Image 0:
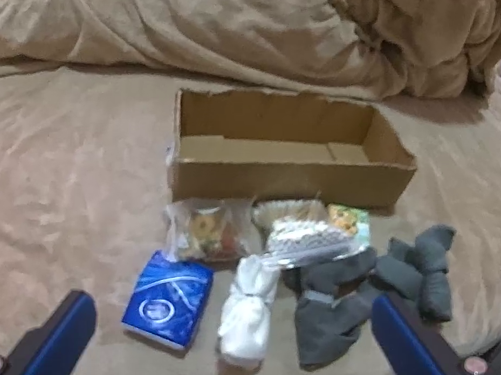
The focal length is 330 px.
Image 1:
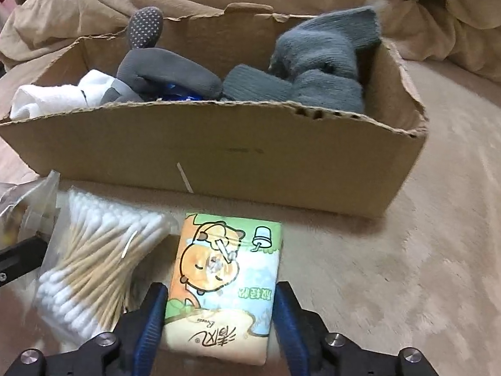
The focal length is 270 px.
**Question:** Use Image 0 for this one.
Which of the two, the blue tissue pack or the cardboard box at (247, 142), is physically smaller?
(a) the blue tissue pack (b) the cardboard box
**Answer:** a

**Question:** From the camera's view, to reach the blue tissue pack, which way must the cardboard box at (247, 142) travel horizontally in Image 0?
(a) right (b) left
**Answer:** b

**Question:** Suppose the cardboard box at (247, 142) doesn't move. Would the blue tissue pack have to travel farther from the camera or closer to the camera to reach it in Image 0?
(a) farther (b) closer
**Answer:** a

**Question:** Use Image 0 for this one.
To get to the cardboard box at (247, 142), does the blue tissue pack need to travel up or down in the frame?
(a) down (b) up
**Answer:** b

